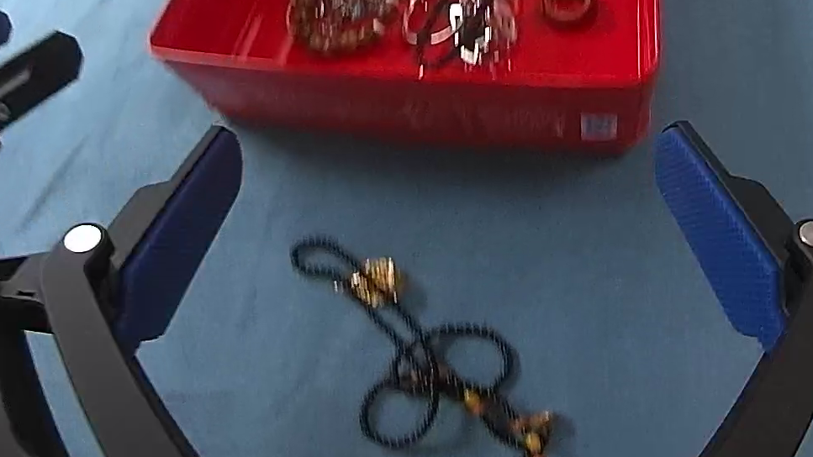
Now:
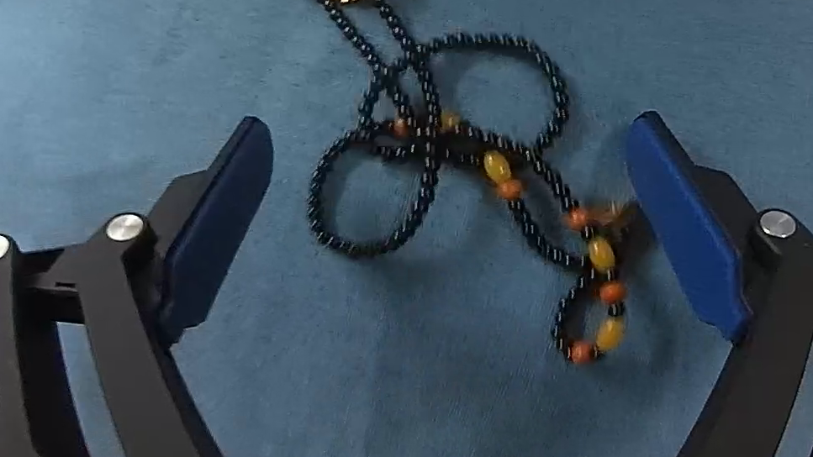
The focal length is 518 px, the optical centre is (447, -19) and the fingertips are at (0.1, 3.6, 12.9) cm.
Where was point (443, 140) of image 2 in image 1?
[439, 382]
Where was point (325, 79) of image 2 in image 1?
[365, 349]
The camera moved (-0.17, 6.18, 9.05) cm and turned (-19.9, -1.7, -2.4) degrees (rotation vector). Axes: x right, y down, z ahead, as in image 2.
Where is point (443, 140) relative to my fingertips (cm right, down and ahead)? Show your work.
Match in image 1: (439, 382)
Lens distortion: too large to triangulate
Depth by eye: about 12.2 cm
Right of the camera: about -0.1 cm
Down from the camera: about 3.9 cm
From the fingertips = (right, down, depth) - fingertips = (-0.1, 3.9, 12.2) - (0.1, 3.6, 12.9) = (-0.2, 0.3, -0.7) cm
Is that point where the fingertips would close? yes
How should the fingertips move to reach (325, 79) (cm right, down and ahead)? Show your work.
Match in image 1: (365, 349)
Lens distortion: too large to triangulate
Depth by eye: about 14.1 cm
Right of the camera: about -3.4 cm
Down from the camera: about 2.8 cm
From the fingertips = (right, down, depth) - fingertips = (-3.4, 2.8, 14.1) - (0.1, 3.6, 12.9) = (-3.5, -0.8, 1.2) cm
Is that point where the fingertips would close? maybe
